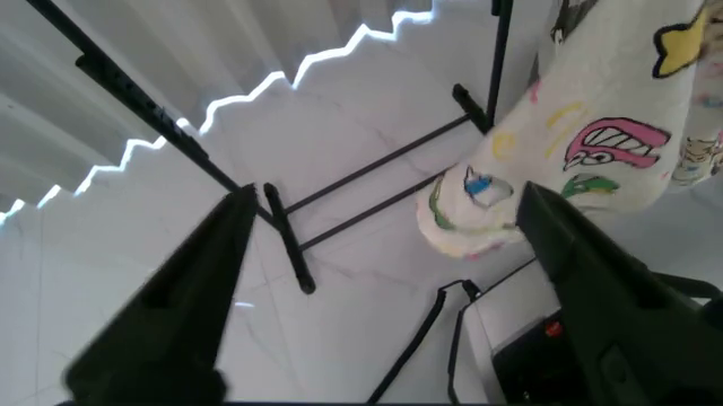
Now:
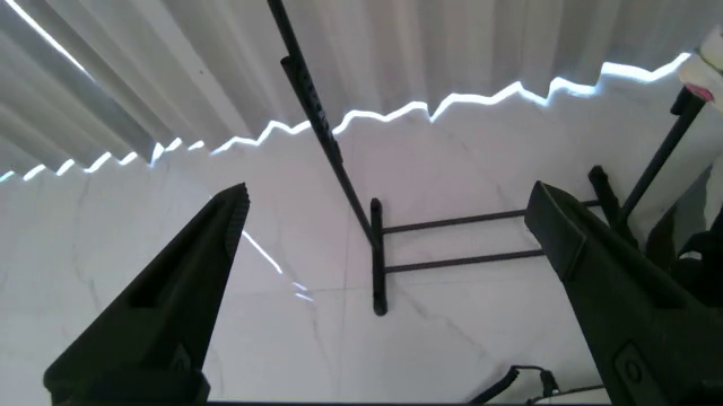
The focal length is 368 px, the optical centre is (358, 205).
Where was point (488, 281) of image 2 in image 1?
[397, 221]
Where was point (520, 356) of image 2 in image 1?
[444, 278]
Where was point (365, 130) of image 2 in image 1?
[233, 117]
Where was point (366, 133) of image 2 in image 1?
[235, 120]
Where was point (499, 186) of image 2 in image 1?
[379, 130]
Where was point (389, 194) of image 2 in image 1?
[279, 174]
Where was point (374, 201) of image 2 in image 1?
[266, 186]
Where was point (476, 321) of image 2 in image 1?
[398, 262]
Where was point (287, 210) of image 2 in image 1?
[179, 227]
